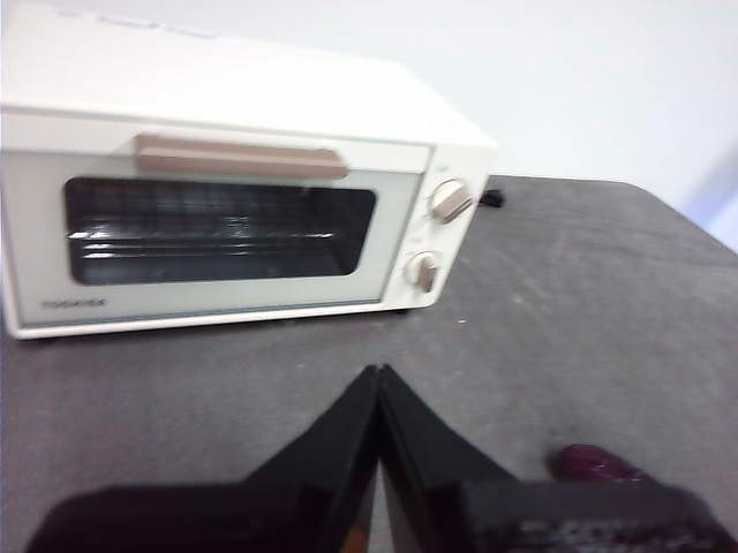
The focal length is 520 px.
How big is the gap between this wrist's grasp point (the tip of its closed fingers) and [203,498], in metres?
0.071

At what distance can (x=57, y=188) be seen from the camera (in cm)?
32.5

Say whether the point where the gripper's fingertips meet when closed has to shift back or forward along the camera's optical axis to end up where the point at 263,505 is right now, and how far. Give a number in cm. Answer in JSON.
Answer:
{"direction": "back", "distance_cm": 6.9}

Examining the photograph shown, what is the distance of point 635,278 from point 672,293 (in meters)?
0.054

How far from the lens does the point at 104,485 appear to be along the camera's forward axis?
0.340 metres

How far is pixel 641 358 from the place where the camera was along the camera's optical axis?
604mm

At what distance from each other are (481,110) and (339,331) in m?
0.525

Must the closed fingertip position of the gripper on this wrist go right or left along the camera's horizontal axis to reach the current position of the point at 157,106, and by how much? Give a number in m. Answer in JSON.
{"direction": "left", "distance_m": 0.136}

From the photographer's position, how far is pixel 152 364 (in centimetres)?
42.6

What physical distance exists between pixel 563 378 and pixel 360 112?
0.337 metres

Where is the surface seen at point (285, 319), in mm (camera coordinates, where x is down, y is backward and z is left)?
(41, -507, 90)

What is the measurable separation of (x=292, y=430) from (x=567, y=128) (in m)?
0.790

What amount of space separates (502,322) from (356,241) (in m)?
0.230

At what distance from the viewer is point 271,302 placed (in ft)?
1.503

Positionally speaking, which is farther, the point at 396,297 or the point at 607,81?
the point at 607,81

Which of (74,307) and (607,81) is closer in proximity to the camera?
(74,307)

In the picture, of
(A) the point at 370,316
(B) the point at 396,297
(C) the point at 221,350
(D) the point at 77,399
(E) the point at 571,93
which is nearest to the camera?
(D) the point at 77,399

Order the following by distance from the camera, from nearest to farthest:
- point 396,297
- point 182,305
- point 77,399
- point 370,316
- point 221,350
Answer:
point 77,399
point 182,305
point 221,350
point 396,297
point 370,316

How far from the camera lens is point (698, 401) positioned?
0.567 meters

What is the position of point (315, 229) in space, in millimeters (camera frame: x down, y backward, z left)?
(-39, -431, 52)

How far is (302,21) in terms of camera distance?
0.683 metres

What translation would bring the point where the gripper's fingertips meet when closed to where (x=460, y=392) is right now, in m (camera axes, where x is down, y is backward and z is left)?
(0.078, -0.366, -0.076)

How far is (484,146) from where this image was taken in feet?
1.406

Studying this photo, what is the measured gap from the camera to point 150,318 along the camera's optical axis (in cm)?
41.9

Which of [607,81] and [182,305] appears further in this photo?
[607,81]

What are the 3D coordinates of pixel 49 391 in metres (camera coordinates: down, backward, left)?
(0.083, -0.384, 0.240)

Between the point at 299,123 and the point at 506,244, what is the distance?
18.10 inches
